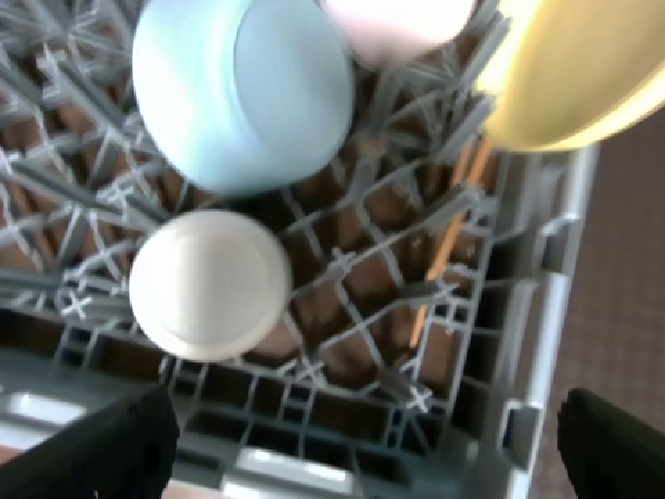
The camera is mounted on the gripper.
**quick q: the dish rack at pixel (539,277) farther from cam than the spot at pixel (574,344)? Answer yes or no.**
No

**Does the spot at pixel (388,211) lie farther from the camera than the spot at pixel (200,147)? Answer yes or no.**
Yes

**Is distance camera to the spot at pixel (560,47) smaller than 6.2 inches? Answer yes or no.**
No

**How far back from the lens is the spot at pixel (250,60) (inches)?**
Roughly 8.0 inches

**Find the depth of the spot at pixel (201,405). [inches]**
Roughly 10.8 inches

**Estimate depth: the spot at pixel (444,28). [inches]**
Roughly 10.0 inches

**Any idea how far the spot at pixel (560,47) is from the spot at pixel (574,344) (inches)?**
Roughly 7.9 inches

